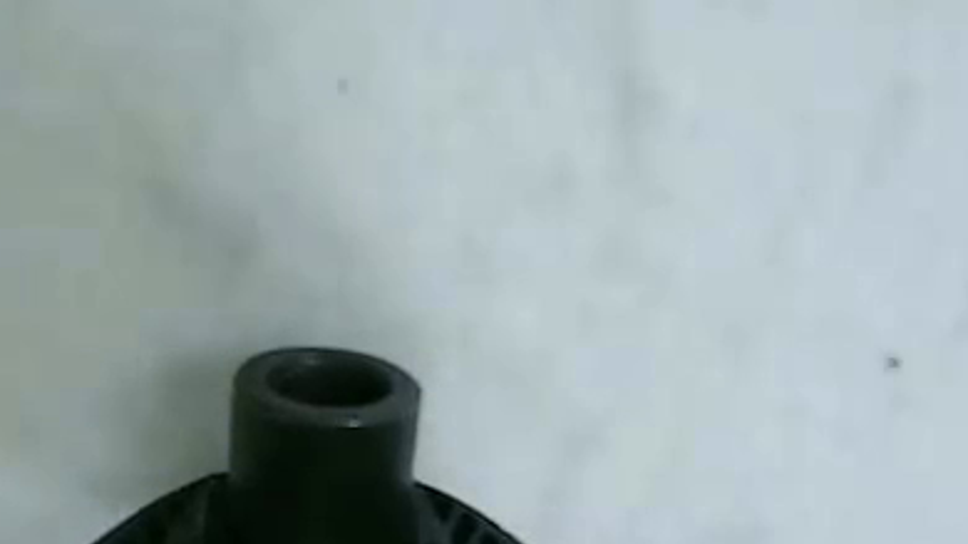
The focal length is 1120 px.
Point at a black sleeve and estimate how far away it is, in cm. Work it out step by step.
Location: (326, 433)
Endpoints: (225, 530), (421, 543)
Apparent size = sqrt((421 - 225)^2 + (543 - 530)^2) = 196 px
Actual size: about 2.2 cm
Depth = focal length * actual size / apparent size = 1120 * 2.2 / 196 = 12.6 cm
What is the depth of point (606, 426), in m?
0.15
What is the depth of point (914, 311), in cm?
14.7
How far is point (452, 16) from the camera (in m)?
0.13
